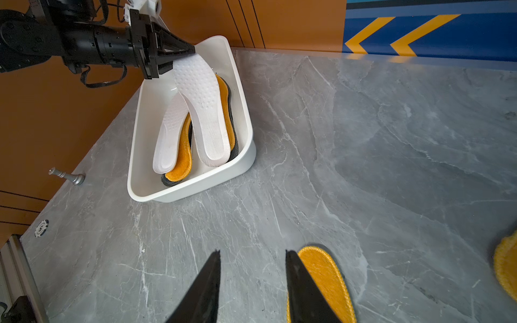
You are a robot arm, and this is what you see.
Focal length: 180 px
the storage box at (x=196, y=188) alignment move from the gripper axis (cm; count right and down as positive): [-10, 10]
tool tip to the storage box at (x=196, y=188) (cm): 24
